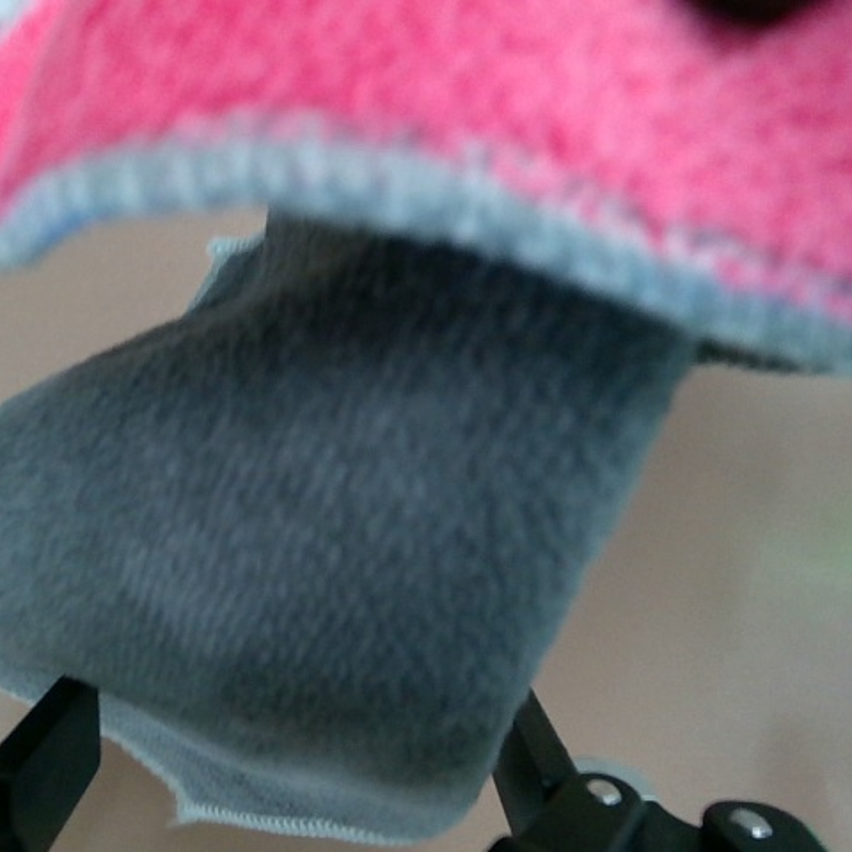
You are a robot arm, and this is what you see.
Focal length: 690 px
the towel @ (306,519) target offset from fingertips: 5 mm to the right; 55 mm up; 56 mm back.
